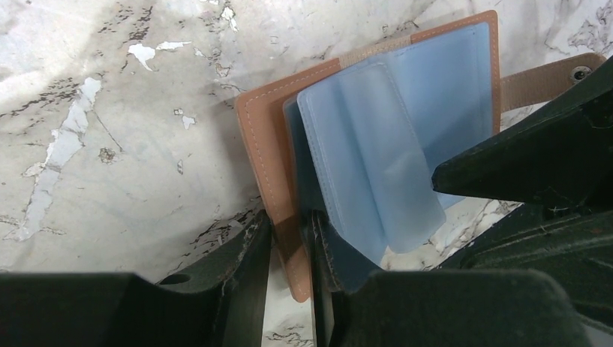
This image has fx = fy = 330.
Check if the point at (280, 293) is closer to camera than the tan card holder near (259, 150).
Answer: no
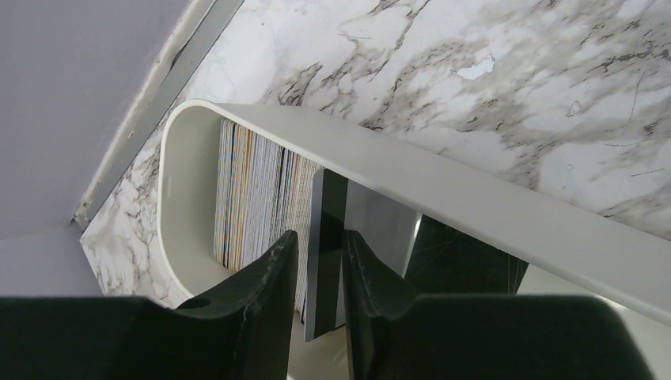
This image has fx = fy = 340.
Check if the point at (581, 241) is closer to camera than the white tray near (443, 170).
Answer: yes
